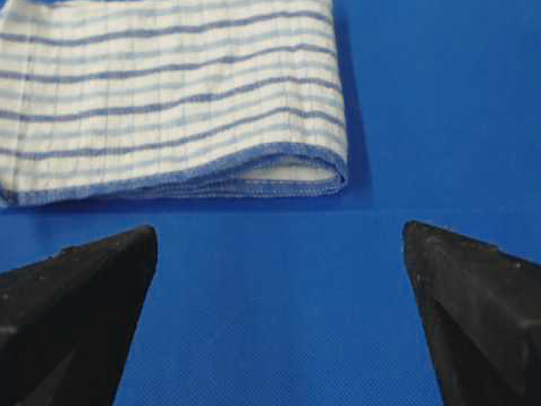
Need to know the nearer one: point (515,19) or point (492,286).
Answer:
Point (492,286)
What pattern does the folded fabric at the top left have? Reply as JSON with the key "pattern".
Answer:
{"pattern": "stripes"}
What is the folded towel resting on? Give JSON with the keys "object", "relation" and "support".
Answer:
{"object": "folded towel", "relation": "on", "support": "blue surface"}
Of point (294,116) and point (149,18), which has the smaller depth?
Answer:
Point (294,116)
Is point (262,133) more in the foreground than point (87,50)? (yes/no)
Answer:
Yes
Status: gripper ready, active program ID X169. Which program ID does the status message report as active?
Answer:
The active program ID is X169.
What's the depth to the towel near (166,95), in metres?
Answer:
0.374 meters
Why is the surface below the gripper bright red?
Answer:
It isn't red; it's blue.
